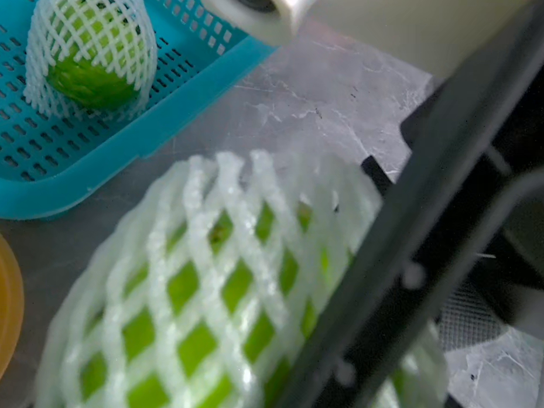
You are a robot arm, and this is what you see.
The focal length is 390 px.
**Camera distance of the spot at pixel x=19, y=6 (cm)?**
28.8

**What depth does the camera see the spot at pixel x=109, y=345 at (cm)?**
6.4

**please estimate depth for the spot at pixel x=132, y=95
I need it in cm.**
24.7

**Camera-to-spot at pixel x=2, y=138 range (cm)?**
24.4

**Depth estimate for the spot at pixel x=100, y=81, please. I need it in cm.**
22.7

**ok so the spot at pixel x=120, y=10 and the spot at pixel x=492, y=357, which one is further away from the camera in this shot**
spot at pixel x=492, y=357

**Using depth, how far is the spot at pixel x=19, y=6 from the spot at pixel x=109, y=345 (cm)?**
32.7

